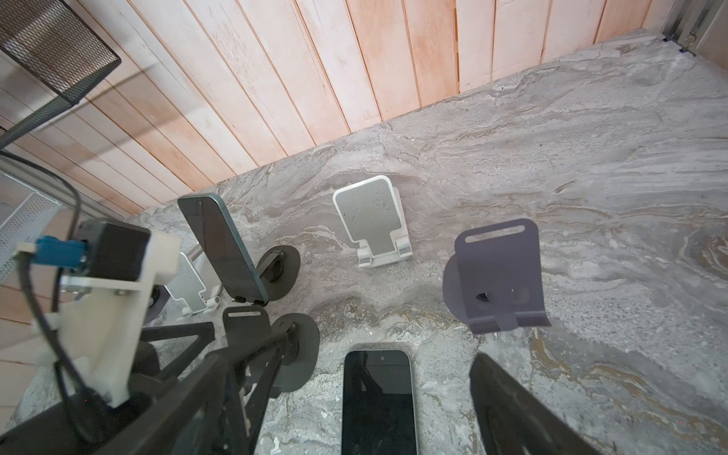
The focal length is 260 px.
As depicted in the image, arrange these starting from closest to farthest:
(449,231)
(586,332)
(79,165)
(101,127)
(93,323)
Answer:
(93,323) → (586,332) → (449,231) → (101,127) → (79,165)

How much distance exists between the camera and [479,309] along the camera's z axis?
21.5 centimetres

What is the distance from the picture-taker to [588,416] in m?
0.192

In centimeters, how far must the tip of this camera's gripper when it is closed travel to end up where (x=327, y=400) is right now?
21.6

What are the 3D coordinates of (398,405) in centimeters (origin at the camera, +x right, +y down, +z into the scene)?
(4.8, 15.7, 23.4)

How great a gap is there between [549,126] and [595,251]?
169 mm

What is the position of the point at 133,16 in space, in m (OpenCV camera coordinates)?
(-0.312, -0.284, 0.374)

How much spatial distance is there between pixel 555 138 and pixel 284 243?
395 millimetres

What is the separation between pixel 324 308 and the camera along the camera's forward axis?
0.325 metres

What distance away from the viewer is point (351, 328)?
29.7cm

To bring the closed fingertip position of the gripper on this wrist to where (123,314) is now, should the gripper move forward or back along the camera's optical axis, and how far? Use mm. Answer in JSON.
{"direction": "forward", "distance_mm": 53}

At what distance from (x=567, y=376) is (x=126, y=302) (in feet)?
1.060

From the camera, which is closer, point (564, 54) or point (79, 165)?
point (564, 54)

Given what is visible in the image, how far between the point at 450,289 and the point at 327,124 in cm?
36.0

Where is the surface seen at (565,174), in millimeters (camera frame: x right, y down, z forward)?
(250, -51, 290)

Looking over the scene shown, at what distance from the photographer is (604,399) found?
7.61 inches

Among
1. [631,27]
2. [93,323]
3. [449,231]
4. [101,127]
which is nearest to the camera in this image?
[93,323]

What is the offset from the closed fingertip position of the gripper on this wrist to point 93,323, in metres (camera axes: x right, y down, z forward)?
(-0.145, 0.005, 0.053)

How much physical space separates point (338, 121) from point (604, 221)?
0.402 m

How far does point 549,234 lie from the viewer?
10.43 inches

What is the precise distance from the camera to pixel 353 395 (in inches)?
9.93

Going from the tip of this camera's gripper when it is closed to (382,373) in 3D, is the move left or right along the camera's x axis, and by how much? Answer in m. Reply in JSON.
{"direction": "right", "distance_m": 0.037}

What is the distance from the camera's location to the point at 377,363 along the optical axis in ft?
0.845

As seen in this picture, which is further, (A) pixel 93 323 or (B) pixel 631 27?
(B) pixel 631 27

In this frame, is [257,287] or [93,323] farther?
[257,287]

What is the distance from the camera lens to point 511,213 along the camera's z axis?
292mm
